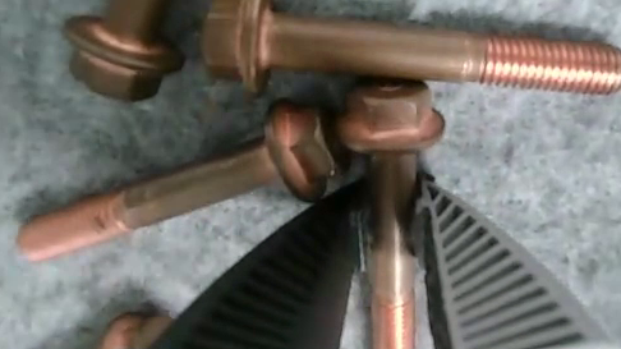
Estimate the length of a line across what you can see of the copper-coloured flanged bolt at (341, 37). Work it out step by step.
Actual size ≈ 5.8 cm
Edge pixels: (202, 36), (543, 40)
Size in pixels = √((543 - 202)² + (40 - 36)²) = 341 px
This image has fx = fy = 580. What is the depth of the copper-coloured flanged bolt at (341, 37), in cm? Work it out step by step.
Depth = focal length × actual size / size in pixels = 580 × 5.8 / 341 = 9.9 cm
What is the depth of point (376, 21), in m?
0.10
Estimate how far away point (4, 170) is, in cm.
12.1
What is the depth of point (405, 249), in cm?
11.8
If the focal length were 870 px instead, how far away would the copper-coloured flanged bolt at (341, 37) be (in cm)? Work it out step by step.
Depth = focal length × actual size / size in pixels = 870 × 5.8 / 341 = 14.8 cm
